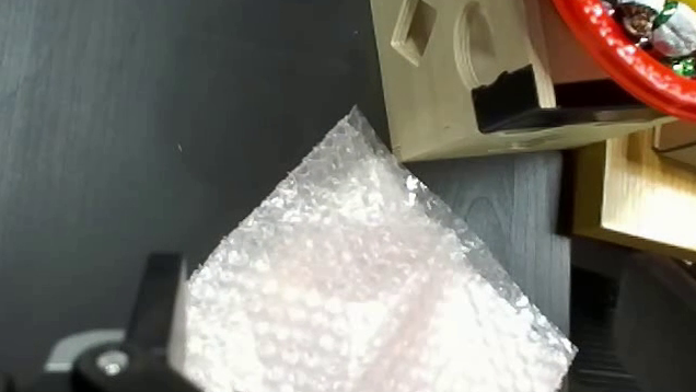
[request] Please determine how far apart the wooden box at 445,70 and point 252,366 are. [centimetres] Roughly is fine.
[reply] It comes to 19 cm.
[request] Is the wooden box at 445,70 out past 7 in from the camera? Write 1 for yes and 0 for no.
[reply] 1
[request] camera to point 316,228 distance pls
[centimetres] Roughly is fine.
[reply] Roughly 47 cm.
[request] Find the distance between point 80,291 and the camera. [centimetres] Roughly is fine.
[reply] I'd estimate 41 cm.
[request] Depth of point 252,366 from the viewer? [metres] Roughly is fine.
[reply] The depth is 0.44 m.
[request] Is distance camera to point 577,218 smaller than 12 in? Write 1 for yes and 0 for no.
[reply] 0
